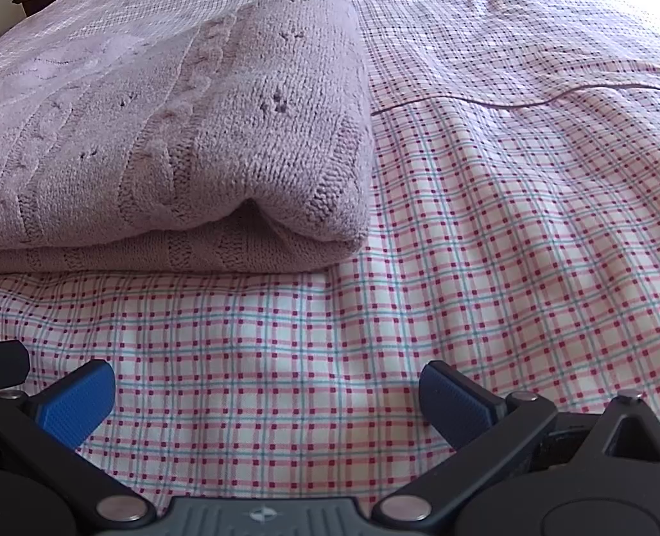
**Question:** Tell me the distance from the viewpoint to the surface at column 239, row 389. Give it in centimeters. Digits only.
**Answer:** 16.4

**Question:** how far is the surface at column 592, row 225 from the surface at column 286, row 318 in real life
Give it in centimeters. Digits only.
**Answer:** 12.4

**Question:** Need depth of the surface at column 228, row 424 from the camera. Give it in centimeters. Digits only.
**Answer:** 15.7

**Question:** Along the viewing direction, how far away is the surface at column 219, row 155 in centimeters? Digits only.
**Answer:** 15.2

**Question:** In this picture, how far from the camera is the surface at column 619, row 212 in centimeters? Digits only.
**Answer:** 16.8

**Question:** What depth would a depth sensor at the camera report for the surface at column 592, row 225 in centimeters? Digits only.
**Answer:** 16.7

